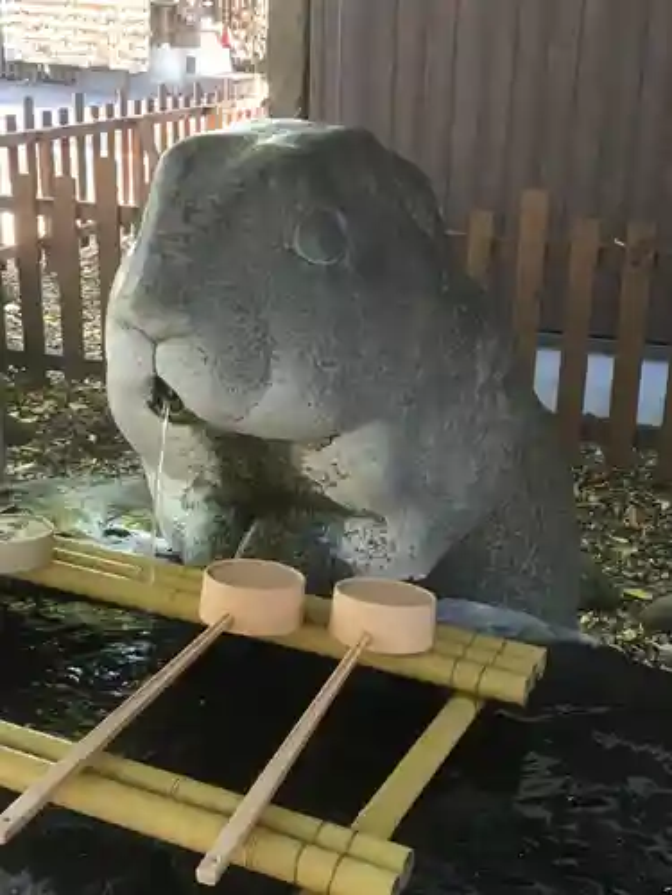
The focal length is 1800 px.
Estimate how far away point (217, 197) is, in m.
1.701
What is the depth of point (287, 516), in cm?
194.4
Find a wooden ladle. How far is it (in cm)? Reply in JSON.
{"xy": [357, 632], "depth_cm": 174.7}
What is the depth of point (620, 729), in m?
1.742
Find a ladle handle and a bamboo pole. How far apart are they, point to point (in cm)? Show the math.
Ladle handle: pixel (275, 772), depth ≈ 150.3 cm
Bamboo pole: pixel (300, 639), depth ≈ 177.7 cm
Offset across the image ≈ 8.3 cm
Depth offset = 177.7 - 150.3 = 27.4 cm
Total distance = √(offset across the image² + depth offset²) = √(8.3² + 27.4²) = 28.6 cm
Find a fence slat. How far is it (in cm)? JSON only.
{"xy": [629, 342], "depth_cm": 390.5}
